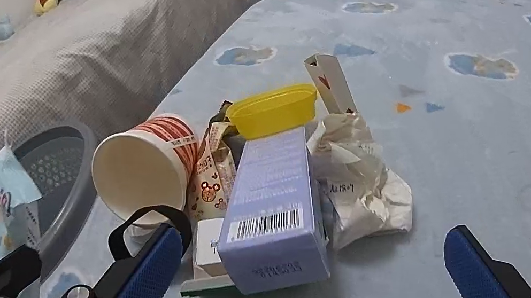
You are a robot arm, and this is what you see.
Q1. Compute the depth of the paper cup in camera coordinates. [centimetres]
A1. About 19.7 cm

Q2. What's the camera's distance to the lilac carton in centimetres?
A2. About 15.0 cm

Q3. Let's figure out how wide the lilac carton is. [centimetres]
A3. About 4.6 cm

Q4. Taking depth into account, what's the distance between the paper cup at x=143, y=168 and the cloud-print cover at x=501, y=109 in centimetres?
A4. About 30.4 cm

Q5. The basket at x=62, y=163 and the yellow lid at x=274, y=109: distance in centimetres?
A5. About 37.1 cm

